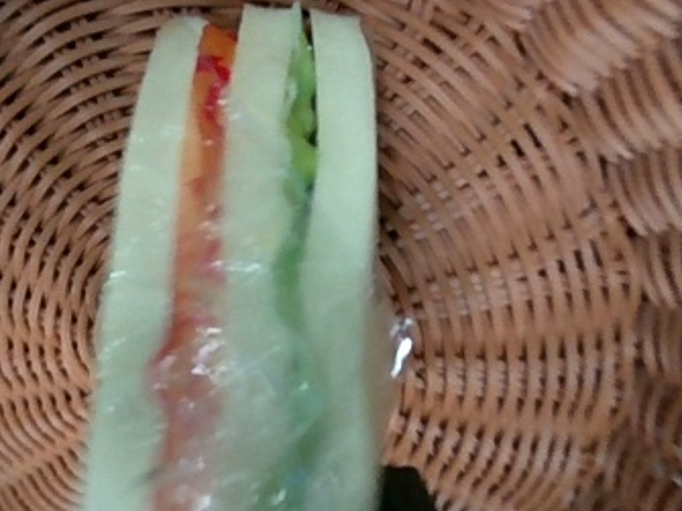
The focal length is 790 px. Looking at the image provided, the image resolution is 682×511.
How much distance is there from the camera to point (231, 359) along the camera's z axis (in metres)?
0.132

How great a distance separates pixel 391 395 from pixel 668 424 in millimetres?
67

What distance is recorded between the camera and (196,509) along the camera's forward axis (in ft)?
0.415

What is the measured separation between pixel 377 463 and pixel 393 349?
0.071 m

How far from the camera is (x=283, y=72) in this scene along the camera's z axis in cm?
15.8

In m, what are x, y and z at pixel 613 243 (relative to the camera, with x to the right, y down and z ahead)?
(0.064, -0.003, 0.194)

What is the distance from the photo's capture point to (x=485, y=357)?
20.9cm

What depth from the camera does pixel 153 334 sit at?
135mm

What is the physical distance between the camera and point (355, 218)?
149 mm

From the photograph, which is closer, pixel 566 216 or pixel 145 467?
pixel 145 467

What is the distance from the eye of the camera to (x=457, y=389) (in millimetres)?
213

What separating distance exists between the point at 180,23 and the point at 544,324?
0.114 m

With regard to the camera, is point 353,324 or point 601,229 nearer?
point 353,324

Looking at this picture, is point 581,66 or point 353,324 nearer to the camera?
point 353,324

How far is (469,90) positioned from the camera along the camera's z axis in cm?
18.6

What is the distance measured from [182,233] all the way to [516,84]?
0.090 m

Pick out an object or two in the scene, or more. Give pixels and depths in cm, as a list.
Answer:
- basket [583, 200]: 19.2 cm
- sandwich [241, 383]: 13.1 cm

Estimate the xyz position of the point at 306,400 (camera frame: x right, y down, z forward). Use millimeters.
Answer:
(-6, 24, 133)
